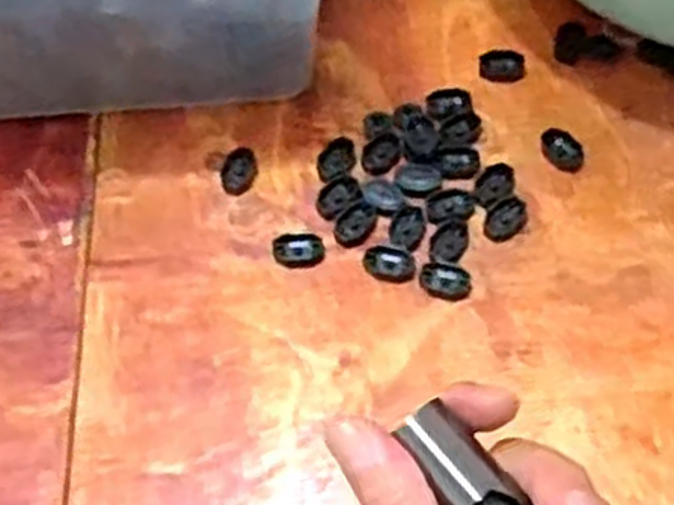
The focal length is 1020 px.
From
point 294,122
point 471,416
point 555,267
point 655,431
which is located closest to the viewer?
point 471,416

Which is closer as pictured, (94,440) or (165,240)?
(94,440)

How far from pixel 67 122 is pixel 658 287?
0.284 m

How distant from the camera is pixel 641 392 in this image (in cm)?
41.0

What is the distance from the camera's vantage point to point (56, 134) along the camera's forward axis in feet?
1.607

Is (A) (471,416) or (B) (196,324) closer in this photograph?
(A) (471,416)

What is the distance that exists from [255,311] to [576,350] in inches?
5.42

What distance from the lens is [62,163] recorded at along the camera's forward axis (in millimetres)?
483

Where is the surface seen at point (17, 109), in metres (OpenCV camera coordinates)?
(-0.151, -0.068, 0.490)

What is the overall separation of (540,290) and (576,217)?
0.040 meters

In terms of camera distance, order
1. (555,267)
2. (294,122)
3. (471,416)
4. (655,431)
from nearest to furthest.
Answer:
(471,416) → (655,431) → (555,267) → (294,122)

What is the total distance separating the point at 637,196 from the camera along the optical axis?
1.491 feet

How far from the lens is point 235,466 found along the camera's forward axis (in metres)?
0.405

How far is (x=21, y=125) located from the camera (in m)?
0.494

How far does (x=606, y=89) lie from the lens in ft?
1.587

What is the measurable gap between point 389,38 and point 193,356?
7.53 inches

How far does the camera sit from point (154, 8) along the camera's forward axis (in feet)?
1.439

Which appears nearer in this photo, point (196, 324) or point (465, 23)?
point (196, 324)

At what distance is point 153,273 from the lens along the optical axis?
0.451m

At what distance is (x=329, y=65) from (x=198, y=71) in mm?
65

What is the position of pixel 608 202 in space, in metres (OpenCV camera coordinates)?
(0.123, -0.023, 0.455)

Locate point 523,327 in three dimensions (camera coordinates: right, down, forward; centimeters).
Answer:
(7.9, 3.2, 42.7)

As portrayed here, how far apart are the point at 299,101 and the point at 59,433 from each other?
7.44 inches
